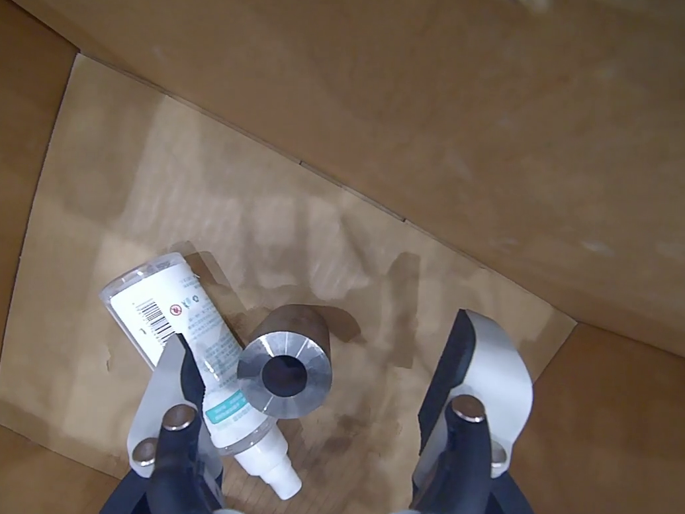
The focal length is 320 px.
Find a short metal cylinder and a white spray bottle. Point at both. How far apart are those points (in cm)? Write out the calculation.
Short metal cylinder: at (284, 375), depth: about 13.3 cm
White spray bottle: at (165, 312), depth: about 13.4 cm
Gap in the image plane: about 5.7 cm
Depth gap = 13.4 - 13.3 = 0.1 cm
Distance = sqrt(gap in the image plane^2 + depth gap^2) = sqrt(5.7^2 + 0.1^2) = 5.7 cm
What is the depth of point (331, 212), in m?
0.161
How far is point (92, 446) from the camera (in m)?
0.190
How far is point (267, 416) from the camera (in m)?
0.158
